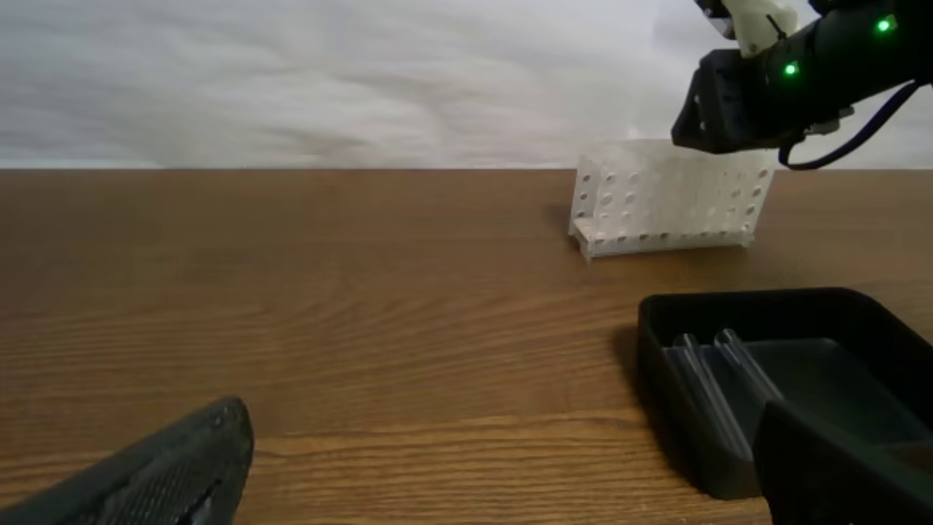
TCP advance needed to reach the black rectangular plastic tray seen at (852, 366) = 22.7 cm
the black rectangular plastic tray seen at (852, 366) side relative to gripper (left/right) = right
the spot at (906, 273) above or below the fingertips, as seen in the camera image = above
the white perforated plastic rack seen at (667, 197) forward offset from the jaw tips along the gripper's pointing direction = 37.0 cm
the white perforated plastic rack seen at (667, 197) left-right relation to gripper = right
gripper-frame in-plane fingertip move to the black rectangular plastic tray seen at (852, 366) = 24.8 cm right; 17.2 cm down
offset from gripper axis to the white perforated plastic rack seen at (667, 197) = 14.1 cm right; 9.9 cm down
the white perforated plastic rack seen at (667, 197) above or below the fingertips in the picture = above
